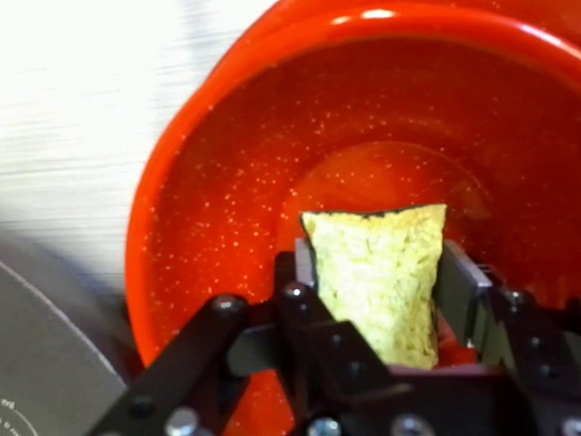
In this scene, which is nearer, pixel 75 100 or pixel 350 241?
pixel 350 241

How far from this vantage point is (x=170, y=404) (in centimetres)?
8.6

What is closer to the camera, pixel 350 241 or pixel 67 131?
pixel 350 241

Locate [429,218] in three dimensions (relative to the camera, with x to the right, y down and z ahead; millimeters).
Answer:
(48, 0, 152)

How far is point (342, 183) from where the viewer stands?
17.5 centimetres

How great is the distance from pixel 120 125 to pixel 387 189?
119mm

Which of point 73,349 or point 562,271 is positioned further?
point 73,349

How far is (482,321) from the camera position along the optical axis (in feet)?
0.418

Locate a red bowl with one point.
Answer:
(217,181)

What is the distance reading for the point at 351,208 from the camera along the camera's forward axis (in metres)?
0.176

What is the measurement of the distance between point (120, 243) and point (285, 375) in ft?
0.412

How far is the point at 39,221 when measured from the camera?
0.222m

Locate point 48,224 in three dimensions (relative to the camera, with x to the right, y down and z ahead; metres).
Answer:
(-0.121, 0.003, 0.221)

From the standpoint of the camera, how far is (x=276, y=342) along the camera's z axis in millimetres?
119

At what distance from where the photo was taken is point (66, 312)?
0.172 meters

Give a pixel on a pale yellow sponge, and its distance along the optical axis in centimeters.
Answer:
(377, 302), 15.3 centimeters

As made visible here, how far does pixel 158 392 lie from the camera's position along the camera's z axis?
3.49 inches

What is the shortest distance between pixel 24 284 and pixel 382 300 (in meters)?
0.134
